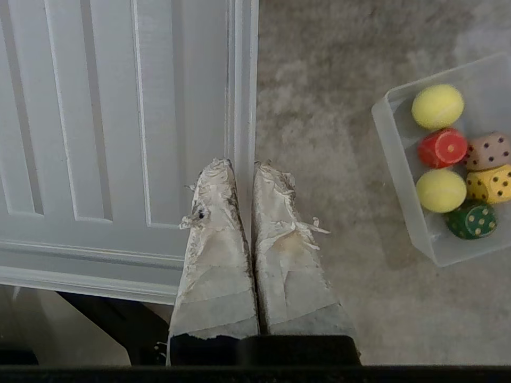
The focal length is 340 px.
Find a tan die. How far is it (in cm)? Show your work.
Position in the image: (488, 151)
Endpoints: (483, 135), (491, 168)
Size in the image = sqrt((491 - 483)^2 + (168 - 135)^2) = 34 px
True size: about 5.0 cm
Distance = focal length * true size / size in the image = 340 * 5.0 / 34 = 50.0 cm
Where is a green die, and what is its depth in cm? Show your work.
Position in the image: (472, 219)
Endpoints: (462, 204), (482, 237)
Size in the image = sqrt((482 - 462)^2 + (237 - 204)^2) = 39 px
True size: about 5.4 cm
Distance = focal length * true size / size in the image = 340 * 5.4 / 39 = 47.1 cm
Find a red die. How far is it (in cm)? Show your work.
Position in the image: (443, 148)
Endpoints: (434, 132), (451, 166)
Size in the image = sqrt((451 - 434)^2 + (166 - 132)^2) = 38 px
True size: about 5.5 cm
Distance = focal length * true size / size in the image = 340 * 5.5 / 38 = 49.2 cm
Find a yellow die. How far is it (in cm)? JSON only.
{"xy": [493, 184], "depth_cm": 49.4}
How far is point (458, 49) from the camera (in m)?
0.537
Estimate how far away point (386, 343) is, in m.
0.570
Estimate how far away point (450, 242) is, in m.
0.531
